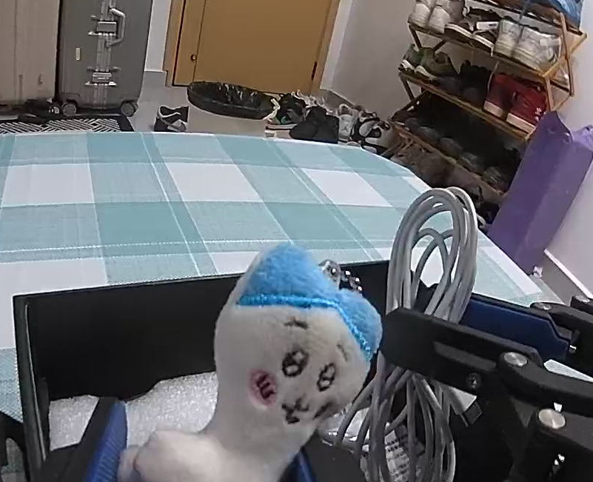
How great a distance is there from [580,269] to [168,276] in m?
1.53

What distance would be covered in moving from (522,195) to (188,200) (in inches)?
48.89

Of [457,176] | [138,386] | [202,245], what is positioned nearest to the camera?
[138,386]

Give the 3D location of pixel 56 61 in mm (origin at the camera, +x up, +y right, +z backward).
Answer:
(732, -885, -1492)

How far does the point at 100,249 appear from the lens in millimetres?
281

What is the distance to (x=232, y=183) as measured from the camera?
41.5 centimetres

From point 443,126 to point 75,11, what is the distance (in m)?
1.45

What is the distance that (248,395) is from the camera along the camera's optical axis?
8.7 cm

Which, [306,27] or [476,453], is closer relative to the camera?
[476,453]

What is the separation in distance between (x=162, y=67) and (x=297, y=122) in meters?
0.79

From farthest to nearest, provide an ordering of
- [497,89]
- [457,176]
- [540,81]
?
[457,176] → [497,89] → [540,81]

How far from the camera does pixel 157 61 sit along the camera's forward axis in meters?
2.13

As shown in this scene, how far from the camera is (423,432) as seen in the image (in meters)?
0.16

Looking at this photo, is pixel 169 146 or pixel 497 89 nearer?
pixel 169 146

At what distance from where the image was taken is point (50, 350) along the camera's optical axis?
0.14 meters

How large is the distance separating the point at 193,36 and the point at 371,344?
2.36 meters

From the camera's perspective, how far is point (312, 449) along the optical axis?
0.299 ft

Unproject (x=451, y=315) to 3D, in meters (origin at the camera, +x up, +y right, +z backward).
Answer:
(-0.024, 0.055, -0.152)

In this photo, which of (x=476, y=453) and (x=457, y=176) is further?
(x=457, y=176)

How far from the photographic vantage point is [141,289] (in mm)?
152

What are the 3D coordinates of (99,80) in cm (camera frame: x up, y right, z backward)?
(64.9, -73.3, -157.8)

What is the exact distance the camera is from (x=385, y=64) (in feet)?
7.20

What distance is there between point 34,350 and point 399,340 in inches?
4.91
